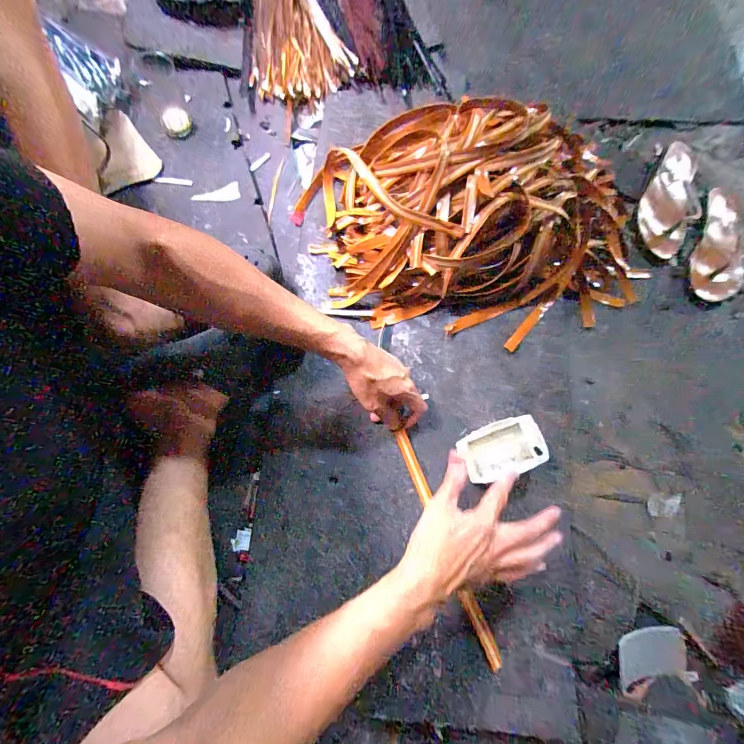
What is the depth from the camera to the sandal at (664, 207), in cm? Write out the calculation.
Opposite edges: (694, 158), (647, 250)
Actual span parallel to the image plane ≈ 18.3 cm
Span in the image = √((694 − 647)² + (250 − 158)²) = 103 px
Focal length ≈ 370 px
Distance from the camera = focal length × actual span ÷ span in the image = 370 × 18.3 ÷ 103 = 65.7 cm
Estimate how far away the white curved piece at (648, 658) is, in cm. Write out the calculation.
Opposite edges: (618, 658), (687, 658)
Actual span parallel to the image plane ≈ 9.1 cm
Span in the image = 687 − 618 = 69 px
Distance from the camera = focal length × actual span ÷ span in the image = 370 × 9.1 ÷ 69 = 48.8 cm
